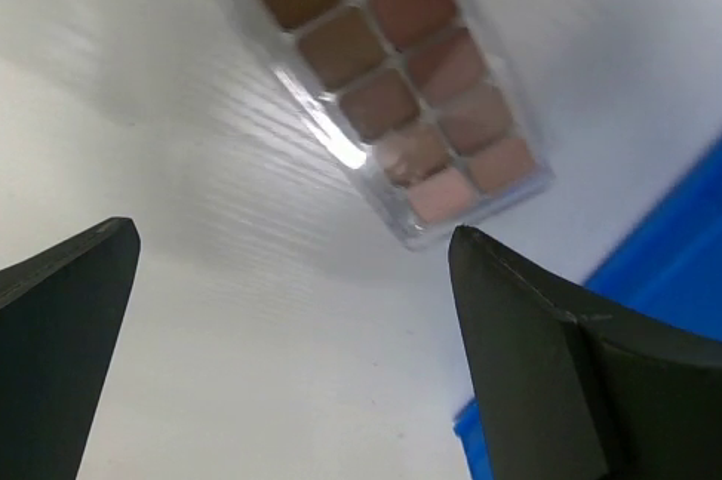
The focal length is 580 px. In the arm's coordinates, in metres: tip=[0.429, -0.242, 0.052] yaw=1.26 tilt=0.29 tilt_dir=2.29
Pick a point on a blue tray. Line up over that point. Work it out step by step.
Blue tray: pixel (700, 267)
Where the gripper would land: (276, 157)
Offset right in the image: about 0.134 m
Offset up in the image: about -0.036 m
Image right, in the arm's axes = (cos(yaw), sin(yaw)) = (cos(1.26), sin(1.26)) = (0.306, 0.952)
Image up, in the arm's axes = (-sin(yaw), cos(yaw)) = (-0.952, 0.306)
Move = offset right * image right + offset up * image up = 0.134 * (0.306, 0.952) + (-0.036) * (-0.952, 0.306) = (0.075, 0.117) m
Goal = tip + move = (0.429, -0.242) + (0.075, 0.117) = (0.504, -0.125) m
Length of the move = sqrt(0.075^2 + 0.117^2) = 0.139 m
Lined up already (within 0.02 m)? 0.139 >= 0.02, so no
